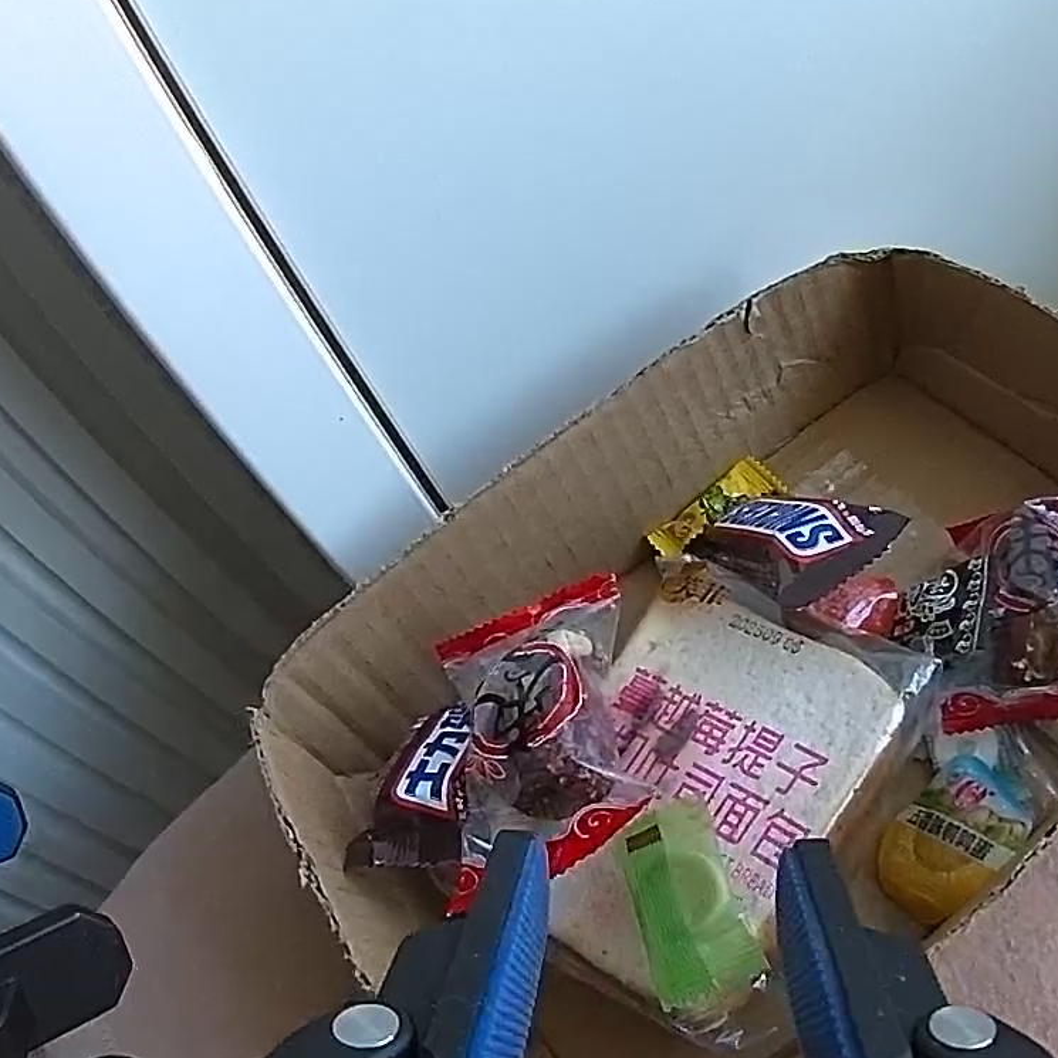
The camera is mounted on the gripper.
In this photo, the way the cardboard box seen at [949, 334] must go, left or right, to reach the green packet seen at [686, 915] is left.
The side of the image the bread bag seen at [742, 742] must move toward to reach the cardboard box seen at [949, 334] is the right.
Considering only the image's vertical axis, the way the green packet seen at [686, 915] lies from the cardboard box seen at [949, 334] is down.
